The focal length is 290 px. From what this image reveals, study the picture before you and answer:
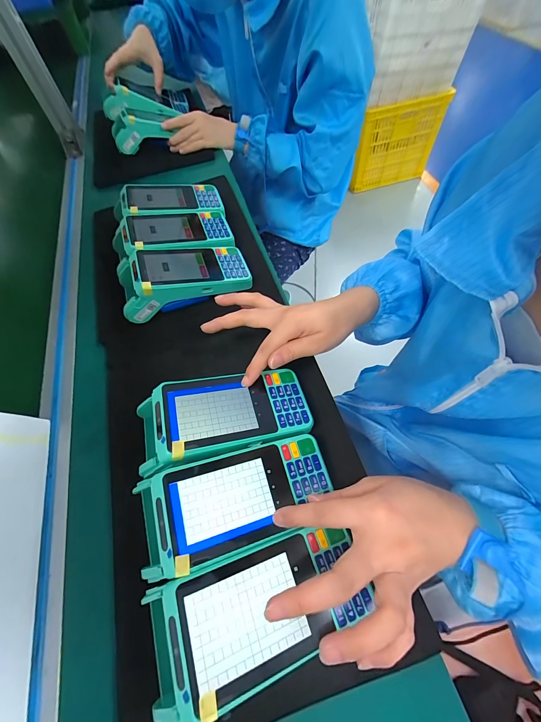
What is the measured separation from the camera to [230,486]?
0.246 meters

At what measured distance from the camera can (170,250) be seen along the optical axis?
15.65 inches

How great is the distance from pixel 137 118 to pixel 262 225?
35.2 cm

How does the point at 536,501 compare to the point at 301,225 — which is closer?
the point at 536,501

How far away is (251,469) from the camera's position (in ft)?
0.838

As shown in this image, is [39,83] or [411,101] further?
[411,101]

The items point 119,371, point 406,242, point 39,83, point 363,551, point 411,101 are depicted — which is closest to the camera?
point 363,551

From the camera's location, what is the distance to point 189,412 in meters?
0.274

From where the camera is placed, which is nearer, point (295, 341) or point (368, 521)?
point (368, 521)

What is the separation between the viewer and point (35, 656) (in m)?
0.250

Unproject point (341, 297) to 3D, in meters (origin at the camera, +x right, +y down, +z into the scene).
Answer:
(0.079, -0.070, 0.324)

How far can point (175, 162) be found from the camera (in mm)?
603

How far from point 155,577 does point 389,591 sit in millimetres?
169

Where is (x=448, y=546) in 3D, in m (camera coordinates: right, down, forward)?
(0.126, 0.132, 0.208)

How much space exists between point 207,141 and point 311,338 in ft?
1.760

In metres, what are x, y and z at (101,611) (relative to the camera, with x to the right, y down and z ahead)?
(-0.161, 0.238, 0.279)

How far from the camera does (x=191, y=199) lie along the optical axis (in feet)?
1.520

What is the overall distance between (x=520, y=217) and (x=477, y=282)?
4.8cm

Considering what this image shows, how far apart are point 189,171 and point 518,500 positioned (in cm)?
71.4

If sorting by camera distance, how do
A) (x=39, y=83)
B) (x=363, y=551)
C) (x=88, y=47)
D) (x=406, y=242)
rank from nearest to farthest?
(x=363, y=551)
(x=406, y=242)
(x=39, y=83)
(x=88, y=47)

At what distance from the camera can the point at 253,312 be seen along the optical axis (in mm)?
311

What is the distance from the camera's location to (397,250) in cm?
41.5

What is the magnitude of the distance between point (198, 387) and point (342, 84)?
1.862 ft
